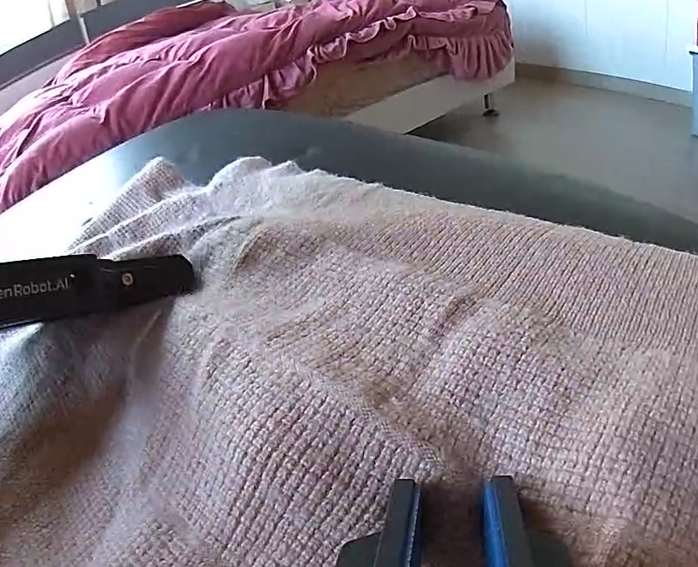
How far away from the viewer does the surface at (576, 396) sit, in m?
0.112 m
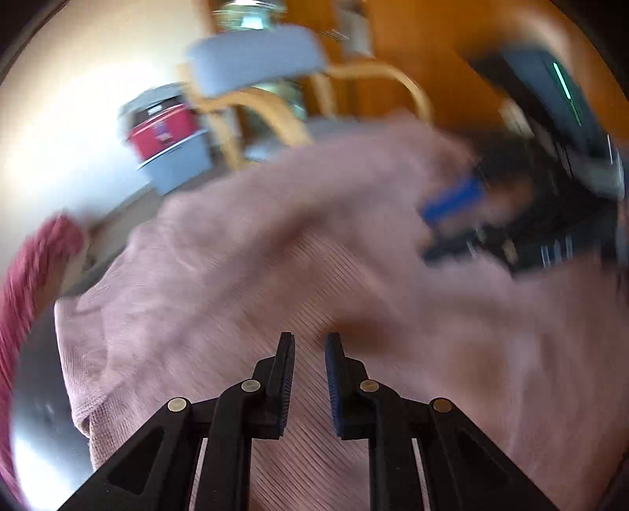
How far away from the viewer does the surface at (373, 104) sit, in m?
1.236 m
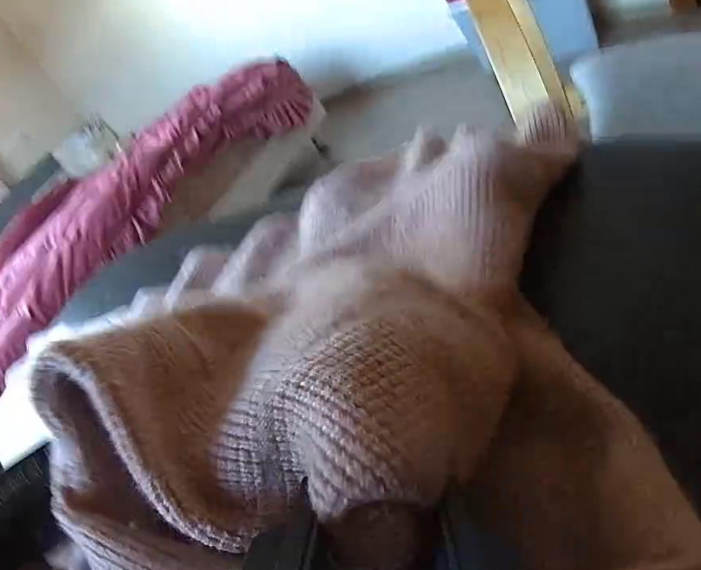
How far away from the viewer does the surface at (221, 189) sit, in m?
1.467 m
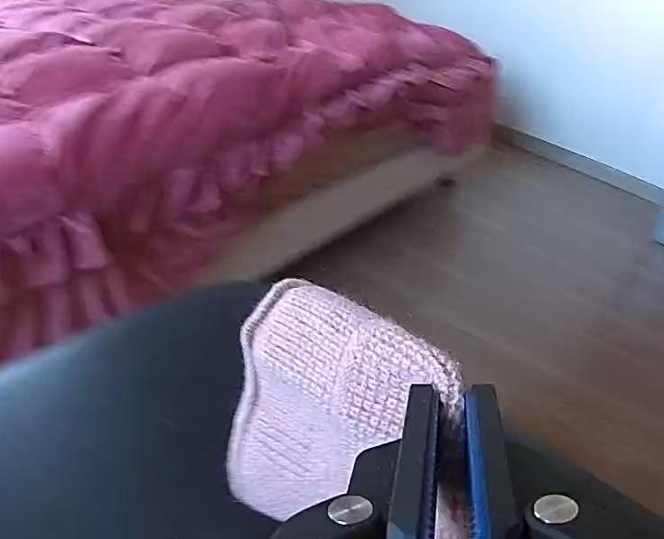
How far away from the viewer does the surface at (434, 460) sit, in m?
0.086 m
